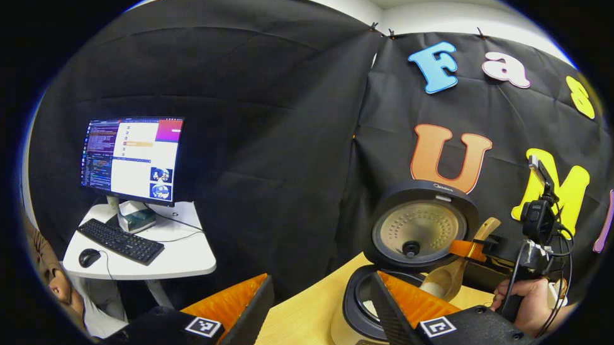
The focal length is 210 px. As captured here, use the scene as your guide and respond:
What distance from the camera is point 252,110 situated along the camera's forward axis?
2.458ft

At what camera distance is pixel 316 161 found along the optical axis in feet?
2.859

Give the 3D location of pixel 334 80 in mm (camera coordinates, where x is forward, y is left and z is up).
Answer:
(849, -116, 497)

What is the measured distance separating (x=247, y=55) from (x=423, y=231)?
90.5 centimetres

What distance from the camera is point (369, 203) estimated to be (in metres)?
0.845

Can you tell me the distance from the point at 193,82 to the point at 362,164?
2.726 feet

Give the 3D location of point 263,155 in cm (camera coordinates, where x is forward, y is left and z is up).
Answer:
(80.1, 17.6, 8.1)

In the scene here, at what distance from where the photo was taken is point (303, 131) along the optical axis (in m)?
0.840

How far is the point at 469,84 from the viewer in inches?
21.71

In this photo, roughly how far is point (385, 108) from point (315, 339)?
1000mm

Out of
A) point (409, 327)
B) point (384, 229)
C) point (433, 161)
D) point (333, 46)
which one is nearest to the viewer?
point (409, 327)

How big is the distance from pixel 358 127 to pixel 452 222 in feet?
2.373

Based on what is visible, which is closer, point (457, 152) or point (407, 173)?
point (457, 152)

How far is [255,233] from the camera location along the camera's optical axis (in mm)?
827

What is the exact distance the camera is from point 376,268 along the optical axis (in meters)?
0.379

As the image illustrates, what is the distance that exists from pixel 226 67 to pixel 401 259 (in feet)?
3.025

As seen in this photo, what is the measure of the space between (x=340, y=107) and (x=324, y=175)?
0.367m

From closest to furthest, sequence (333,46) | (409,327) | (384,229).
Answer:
(409,327)
(384,229)
(333,46)

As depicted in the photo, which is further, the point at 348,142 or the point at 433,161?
the point at 348,142

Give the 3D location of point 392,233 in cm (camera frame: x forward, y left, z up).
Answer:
(35.7, -17.1, -13.7)

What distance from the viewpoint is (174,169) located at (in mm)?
441

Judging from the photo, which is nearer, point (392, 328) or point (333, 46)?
point (392, 328)

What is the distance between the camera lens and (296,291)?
3.083 feet
